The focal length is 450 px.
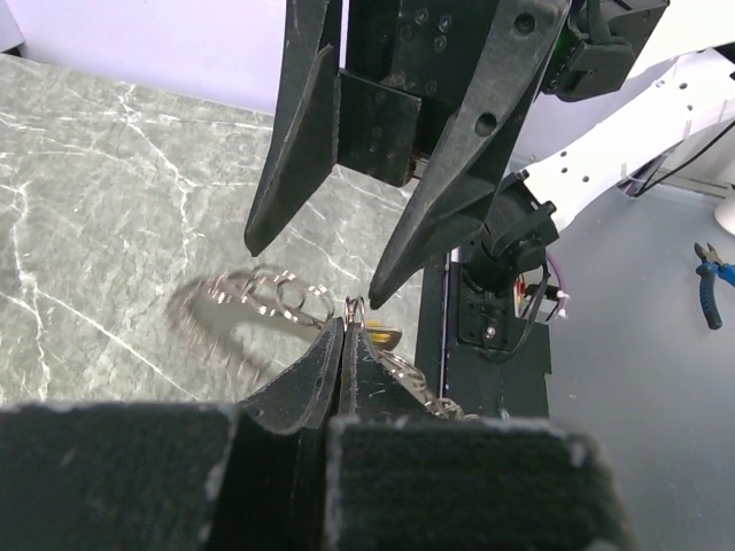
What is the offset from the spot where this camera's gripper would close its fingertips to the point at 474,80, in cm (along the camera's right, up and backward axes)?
(4.4, 8.6, -0.6)

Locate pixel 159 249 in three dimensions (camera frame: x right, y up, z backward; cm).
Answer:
(-24.3, 3.4, -52.7)

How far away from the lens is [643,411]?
19.67 inches

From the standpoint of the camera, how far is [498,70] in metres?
0.15

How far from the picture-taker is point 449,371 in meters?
0.49

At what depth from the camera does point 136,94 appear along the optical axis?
68.1 cm

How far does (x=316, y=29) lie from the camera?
171 millimetres

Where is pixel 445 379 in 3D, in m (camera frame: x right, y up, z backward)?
(0.086, -0.110, -0.489)

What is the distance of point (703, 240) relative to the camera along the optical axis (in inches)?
27.13

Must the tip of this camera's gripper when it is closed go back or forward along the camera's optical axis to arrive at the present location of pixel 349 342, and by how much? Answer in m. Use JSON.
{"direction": "back", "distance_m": 0.028}

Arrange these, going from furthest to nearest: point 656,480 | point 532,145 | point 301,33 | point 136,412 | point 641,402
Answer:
point 532,145 > point 641,402 > point 656,480 > point 301,33 > point 136,412

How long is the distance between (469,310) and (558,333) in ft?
0.38

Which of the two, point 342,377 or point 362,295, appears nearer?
point 342,377

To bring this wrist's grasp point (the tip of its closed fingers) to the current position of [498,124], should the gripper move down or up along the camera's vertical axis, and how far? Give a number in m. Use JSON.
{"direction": "up", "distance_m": 0.071}

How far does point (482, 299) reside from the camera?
1.790 feet

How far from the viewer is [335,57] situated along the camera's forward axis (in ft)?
0.60

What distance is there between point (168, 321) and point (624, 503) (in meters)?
0.50

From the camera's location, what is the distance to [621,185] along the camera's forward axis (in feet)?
2.41

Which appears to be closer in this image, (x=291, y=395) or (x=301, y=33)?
(x=291, y=395)

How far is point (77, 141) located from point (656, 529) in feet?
2.68

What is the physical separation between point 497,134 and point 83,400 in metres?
0.43

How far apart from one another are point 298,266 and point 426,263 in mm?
367

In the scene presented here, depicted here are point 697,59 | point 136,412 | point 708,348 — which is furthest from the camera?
point 708,348

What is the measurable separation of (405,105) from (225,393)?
35.0 centimetres

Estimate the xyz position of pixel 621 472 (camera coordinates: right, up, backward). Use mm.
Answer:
(262, -199, -456)

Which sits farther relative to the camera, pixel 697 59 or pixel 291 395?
pixel 697 59

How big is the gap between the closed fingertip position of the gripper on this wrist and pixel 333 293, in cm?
38.2
